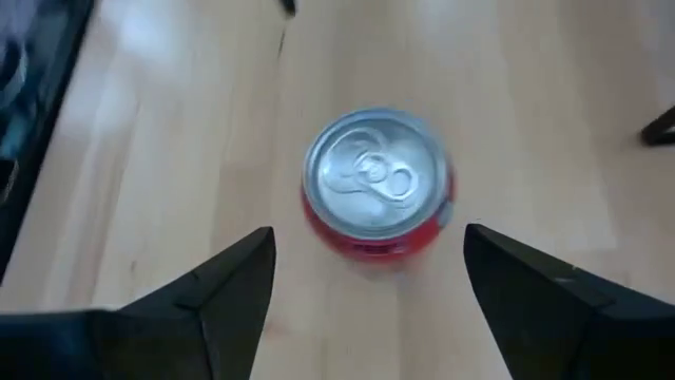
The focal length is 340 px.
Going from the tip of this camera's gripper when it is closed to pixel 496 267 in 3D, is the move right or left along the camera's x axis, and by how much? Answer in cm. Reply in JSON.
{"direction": "right", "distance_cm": 2.9}

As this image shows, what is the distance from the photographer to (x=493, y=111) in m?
0.250

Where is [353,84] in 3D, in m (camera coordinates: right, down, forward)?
(0.012, -0.084, 0.277)

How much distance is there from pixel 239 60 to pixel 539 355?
30.6cm

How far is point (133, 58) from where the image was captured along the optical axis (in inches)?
12.97

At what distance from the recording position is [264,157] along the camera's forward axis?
271 millimetres

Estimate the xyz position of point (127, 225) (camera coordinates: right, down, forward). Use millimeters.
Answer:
(-170, 29, 274)

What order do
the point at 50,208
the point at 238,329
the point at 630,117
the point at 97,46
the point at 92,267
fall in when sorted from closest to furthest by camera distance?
the point at 238,329, the point at 630,117, the point at 92,267, the point at 50,208, the point at 97,46

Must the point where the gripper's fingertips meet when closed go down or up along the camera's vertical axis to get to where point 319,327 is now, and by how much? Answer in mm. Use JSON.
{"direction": "down", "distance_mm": 72}

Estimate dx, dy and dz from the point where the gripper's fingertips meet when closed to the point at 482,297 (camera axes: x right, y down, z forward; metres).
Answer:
(0.029, 0.011, -0.014)

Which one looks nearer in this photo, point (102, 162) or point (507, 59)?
point (507, 59)

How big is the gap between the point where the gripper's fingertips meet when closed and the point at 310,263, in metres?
0.138

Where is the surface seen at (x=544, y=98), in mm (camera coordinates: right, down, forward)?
(149, -66, 246)

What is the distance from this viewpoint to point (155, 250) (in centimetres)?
26.3

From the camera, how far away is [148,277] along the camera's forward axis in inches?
10.14

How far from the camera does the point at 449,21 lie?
0.280m

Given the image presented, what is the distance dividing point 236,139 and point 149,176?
0.080 meters

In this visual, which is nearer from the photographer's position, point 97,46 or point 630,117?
point 630,117

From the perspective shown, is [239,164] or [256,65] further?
[256,65]

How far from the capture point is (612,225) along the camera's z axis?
214 mm

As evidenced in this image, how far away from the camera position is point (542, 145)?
23.6cm

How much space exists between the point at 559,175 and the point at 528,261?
0.607 feet

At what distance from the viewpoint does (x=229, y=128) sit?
11.23 inches

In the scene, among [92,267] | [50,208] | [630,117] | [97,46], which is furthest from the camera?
[97,46]

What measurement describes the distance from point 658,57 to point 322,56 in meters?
0.246

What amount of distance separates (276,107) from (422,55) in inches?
4.91

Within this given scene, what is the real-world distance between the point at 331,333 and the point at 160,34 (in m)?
0.317
